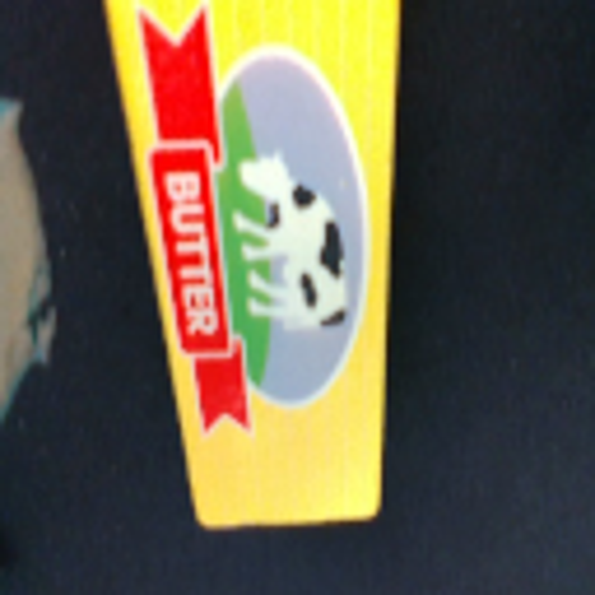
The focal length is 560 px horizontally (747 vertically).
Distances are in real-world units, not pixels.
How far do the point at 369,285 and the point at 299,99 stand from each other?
0.070ft

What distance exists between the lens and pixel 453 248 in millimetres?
89

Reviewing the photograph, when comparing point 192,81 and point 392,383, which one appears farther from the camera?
point 392,383

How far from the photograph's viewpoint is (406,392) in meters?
0.100

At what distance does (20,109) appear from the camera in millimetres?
76

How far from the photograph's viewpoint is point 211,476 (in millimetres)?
90

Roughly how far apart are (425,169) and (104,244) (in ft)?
0.158

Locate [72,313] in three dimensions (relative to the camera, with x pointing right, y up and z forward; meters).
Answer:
(-0.035, -0.001, 0.090)

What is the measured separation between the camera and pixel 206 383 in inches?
3.21

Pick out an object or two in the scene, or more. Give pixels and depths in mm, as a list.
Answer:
- yellow packet [267,257]: 73 mm

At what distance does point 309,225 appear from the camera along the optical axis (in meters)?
0.071

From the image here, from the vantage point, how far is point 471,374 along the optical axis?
99 millimetres

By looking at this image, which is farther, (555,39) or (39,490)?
(39,490)

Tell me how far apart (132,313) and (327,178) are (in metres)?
0.039

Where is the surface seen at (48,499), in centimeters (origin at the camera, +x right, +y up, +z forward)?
(-4.6, -2.7, 10.6)

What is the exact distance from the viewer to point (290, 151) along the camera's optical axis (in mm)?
67

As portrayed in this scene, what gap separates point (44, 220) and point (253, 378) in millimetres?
35
